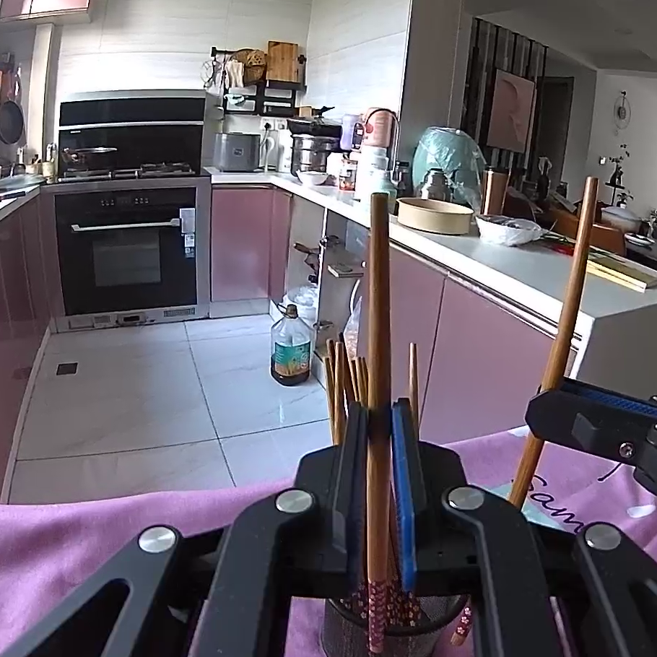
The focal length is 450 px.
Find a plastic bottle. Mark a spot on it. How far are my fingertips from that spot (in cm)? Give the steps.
Where the fingertips would meet: at (375, 415), depth ≈ 13.1 cm
Plastic bottle: at (290, 333), depth ≈ 177.4 cm
Ahead = object depth - fingertip depth = 177.4 - 13.1 = 164.3 cm
Right of the fingertips ≈ -34.6 cm
Down from the fingertips ≈ 10.1 cm
Distance = sqrt(ahead^2 + right^2 + down^2) = sqrt(164.3^2 + (-34.6)^2 + 10.1^2) = 168.2 cm
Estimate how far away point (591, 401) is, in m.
0.131
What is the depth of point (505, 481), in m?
0.419
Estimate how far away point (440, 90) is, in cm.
174.5
